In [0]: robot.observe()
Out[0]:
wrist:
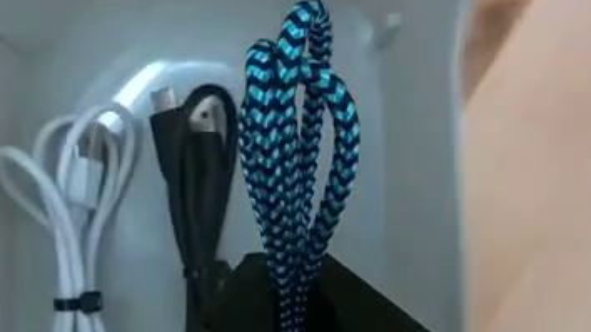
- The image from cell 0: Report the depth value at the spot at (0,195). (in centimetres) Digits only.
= 17.1
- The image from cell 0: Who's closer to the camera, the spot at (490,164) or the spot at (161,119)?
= spot at (161,119)
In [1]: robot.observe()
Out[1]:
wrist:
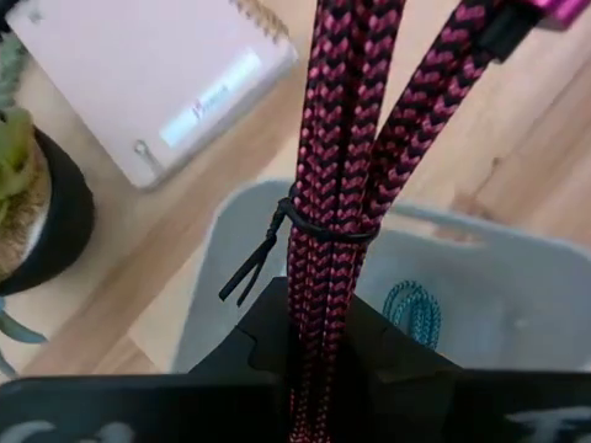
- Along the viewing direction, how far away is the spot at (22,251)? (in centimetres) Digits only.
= 19.0
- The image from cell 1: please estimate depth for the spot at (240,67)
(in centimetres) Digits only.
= 24.6
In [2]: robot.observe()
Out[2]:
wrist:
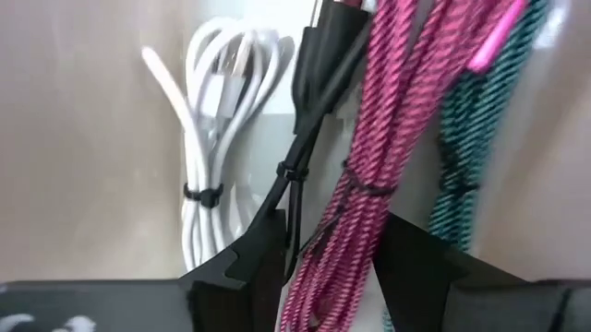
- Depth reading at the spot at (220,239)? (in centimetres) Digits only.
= 11.7
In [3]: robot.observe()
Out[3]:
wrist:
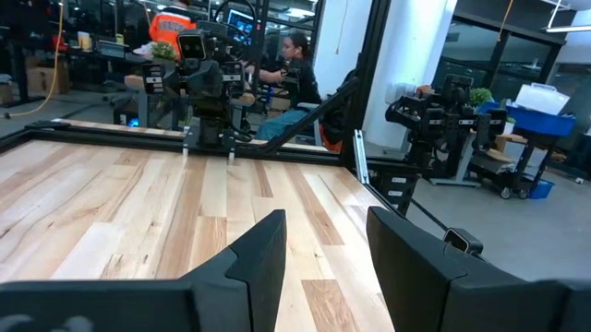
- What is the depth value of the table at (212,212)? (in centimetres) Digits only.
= 48.9
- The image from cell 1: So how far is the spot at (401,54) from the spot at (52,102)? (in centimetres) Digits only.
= 24.1
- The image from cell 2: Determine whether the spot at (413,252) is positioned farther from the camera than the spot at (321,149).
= No
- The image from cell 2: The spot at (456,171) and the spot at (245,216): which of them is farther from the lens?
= spot at (245,216)
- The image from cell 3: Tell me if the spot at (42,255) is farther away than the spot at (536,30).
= No
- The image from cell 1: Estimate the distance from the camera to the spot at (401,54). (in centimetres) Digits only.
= 24.6
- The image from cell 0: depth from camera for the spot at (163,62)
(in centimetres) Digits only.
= 18.8
